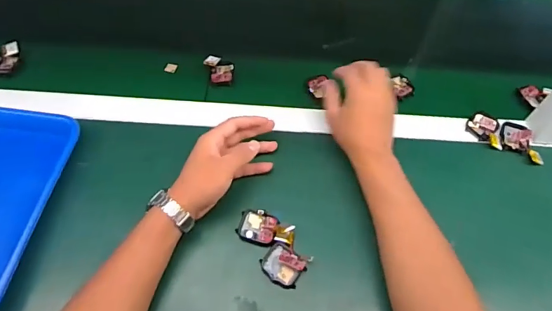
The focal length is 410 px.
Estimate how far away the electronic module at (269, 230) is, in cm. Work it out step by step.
Endpoints: (239, 221), (294, 240)
Real size ≈ 6.8 cm
Size in the image = √((294 - 239)² + (240 - 221)²) = 58 px
Depth = focal length · real size / size in the image = 410 · 6.8 / 58 = 48.1 cm
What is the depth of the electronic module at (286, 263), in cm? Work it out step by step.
Endpoints: (260, 259), (299, 278)
Real size ≈ 4.9 cm
Size in the image = √((299 - 260)² + (278 - 259)²) = 43 px
Depth = focal length · real size / size in the image = 410 · 4.9 / 43 = 46.7 cm
